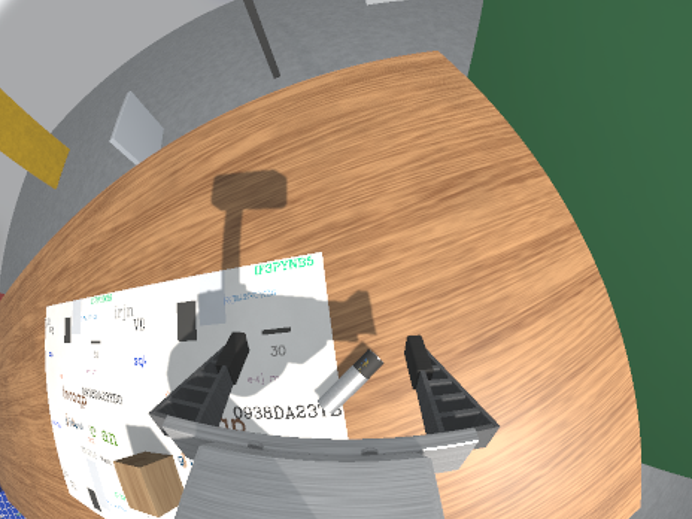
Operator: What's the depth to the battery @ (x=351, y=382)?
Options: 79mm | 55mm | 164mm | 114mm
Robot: 164mm
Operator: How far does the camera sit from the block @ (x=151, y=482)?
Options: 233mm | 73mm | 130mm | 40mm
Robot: 130mm
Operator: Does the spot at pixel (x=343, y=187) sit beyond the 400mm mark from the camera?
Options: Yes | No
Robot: No
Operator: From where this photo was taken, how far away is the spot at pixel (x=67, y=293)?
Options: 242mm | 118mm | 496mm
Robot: 242mm
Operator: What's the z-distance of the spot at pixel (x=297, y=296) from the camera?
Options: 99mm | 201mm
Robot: 201mm
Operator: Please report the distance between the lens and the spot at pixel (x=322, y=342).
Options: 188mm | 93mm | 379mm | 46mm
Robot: 188mm
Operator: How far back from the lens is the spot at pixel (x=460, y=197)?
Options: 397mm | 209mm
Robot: 209mm
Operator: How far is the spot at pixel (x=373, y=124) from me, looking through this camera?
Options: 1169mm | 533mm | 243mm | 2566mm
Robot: 243mm
